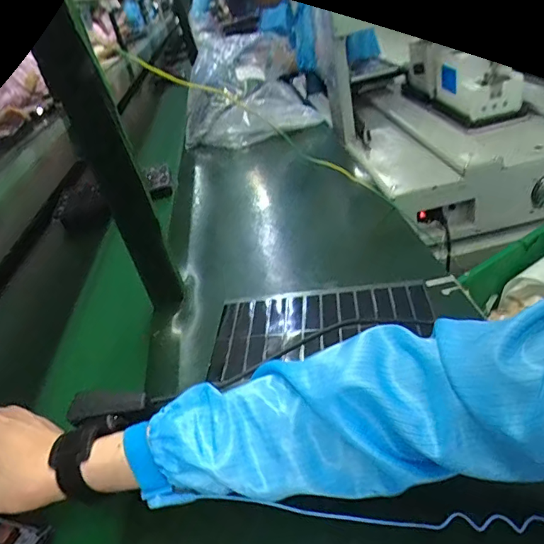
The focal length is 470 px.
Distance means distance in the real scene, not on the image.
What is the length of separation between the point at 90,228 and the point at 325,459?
78.5 centimetres

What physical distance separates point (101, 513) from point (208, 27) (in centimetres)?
180.9

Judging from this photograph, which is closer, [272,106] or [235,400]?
[235,400]

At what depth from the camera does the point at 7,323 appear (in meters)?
0.912

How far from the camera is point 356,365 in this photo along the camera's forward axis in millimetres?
324

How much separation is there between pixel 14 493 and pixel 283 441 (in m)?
0.210

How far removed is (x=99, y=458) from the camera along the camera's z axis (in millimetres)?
353

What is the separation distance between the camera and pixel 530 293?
874 mm

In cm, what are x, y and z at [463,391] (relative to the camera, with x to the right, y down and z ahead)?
(11.1, 7.0, 27.4)

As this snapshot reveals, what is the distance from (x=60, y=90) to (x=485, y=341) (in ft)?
1.651

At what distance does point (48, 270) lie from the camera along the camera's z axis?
37.15 inches

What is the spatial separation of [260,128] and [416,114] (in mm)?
363

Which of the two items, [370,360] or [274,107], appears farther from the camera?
[274,107]

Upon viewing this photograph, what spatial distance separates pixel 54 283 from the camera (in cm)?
94.6

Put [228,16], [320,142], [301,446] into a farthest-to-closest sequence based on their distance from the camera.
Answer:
1. [228,16]
2. [320,142]
3. [301,446]

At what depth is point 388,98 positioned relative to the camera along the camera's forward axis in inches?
46.49

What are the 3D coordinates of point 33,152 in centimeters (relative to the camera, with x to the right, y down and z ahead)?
(-92.7, -46.5, 182.1)

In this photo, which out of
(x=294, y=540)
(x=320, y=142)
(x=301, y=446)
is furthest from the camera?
(x=320, y=142)

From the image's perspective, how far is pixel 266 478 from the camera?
0.325 meters

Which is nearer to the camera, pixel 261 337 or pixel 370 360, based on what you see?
pixel 370 360

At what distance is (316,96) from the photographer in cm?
137.1

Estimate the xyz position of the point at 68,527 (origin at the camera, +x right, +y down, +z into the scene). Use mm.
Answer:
(-171, 215, 395)

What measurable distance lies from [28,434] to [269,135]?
2.575ft
